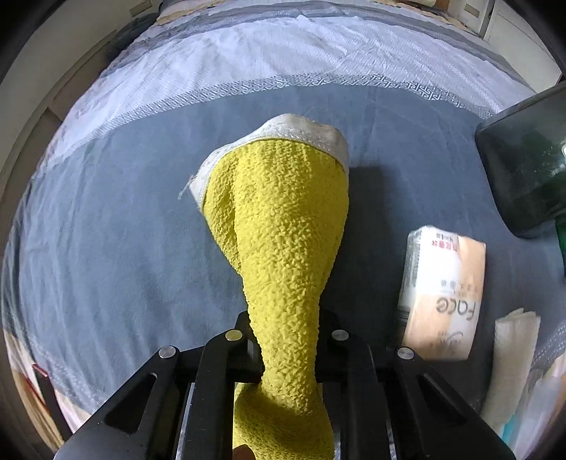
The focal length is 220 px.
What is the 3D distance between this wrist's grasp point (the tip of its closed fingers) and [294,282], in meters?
0.063

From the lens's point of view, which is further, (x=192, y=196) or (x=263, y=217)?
(x=192, y=196)

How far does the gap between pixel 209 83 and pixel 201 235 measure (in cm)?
17.7

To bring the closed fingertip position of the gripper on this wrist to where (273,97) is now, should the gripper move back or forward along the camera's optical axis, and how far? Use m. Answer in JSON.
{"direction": "forward", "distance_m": 0.034}

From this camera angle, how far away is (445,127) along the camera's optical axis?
14.7cm

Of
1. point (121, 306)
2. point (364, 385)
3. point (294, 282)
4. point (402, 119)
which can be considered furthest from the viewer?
point (402, 119)

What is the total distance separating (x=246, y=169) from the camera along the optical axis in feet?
0.290

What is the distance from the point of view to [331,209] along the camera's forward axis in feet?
0.295

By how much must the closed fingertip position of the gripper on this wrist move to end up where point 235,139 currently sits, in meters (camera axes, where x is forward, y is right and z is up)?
(0.021, -0.037, 0.111)

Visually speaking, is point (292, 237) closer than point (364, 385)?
No

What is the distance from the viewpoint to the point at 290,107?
158 mm

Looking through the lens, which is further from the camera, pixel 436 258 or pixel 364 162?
pixel 364 162

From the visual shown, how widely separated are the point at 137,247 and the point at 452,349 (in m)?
0.203

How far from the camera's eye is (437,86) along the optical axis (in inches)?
6.69

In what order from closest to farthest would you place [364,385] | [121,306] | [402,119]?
1. [364,385]
2. [121,306]
3. [402,119]

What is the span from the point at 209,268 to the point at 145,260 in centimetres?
5.1

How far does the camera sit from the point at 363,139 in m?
0.144

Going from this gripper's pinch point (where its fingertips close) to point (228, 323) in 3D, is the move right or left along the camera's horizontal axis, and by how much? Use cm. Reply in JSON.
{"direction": "left", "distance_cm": 3.1}

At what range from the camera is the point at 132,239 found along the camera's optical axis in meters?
0.133

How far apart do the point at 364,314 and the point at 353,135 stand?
12.5cm

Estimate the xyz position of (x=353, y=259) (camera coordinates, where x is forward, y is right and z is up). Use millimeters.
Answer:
(120, 39, -12)

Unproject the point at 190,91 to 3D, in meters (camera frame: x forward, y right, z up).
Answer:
(0.181, -0.102, 0.160)

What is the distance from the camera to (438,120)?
0.492 feet

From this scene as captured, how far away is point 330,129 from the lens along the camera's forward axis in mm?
111

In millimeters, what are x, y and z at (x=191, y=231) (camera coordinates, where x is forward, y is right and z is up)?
(131, -59, 5)

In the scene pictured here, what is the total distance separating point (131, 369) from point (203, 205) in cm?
12.7

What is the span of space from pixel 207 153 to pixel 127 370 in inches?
6.81
